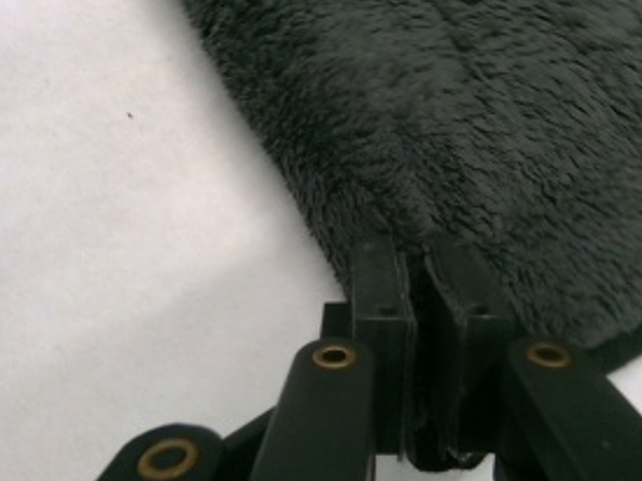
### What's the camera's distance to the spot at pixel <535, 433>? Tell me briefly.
Around 2.3 inches.

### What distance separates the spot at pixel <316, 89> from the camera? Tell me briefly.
Close to 4.8 inches.

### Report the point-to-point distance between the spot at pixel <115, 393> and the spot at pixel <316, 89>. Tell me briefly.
Close to 3.1 inches.

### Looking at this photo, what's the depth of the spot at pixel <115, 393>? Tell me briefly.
Somewhere near 4.1 inches.

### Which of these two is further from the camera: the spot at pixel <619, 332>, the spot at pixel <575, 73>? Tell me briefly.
Looks like the spot at pixel <575, 73>.

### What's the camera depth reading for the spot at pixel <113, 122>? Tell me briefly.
4.9 inches from the camera.

